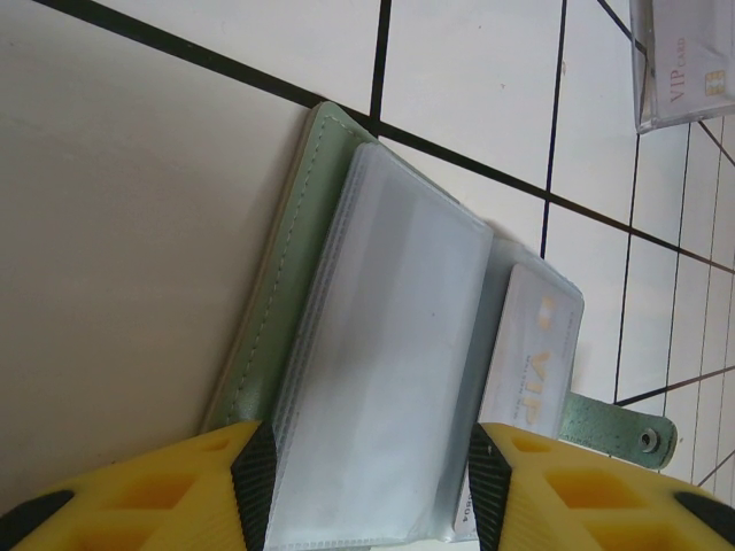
sensor-to-spot at pixel (x=54, y=83) distance: 75 mm
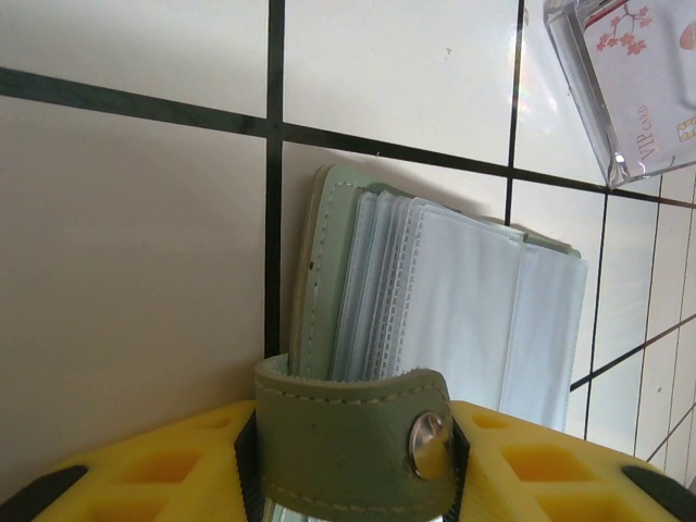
sensor-to-spot at pixel (x=657, y=293) distance: 307 mm
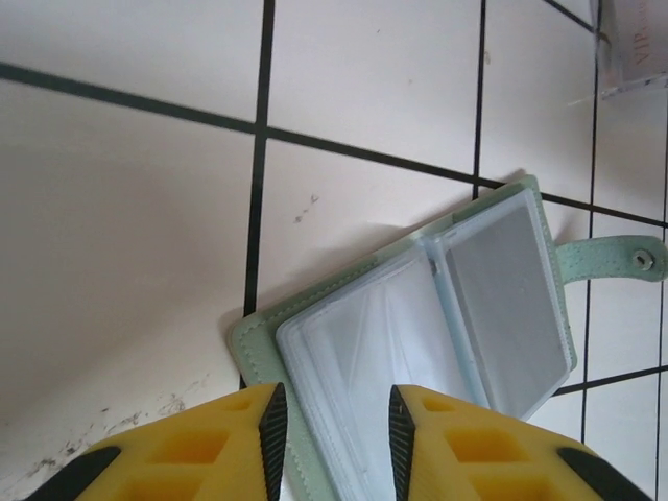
sensor-to-spot at pixel (x=491, y=368) distance: 172 mm
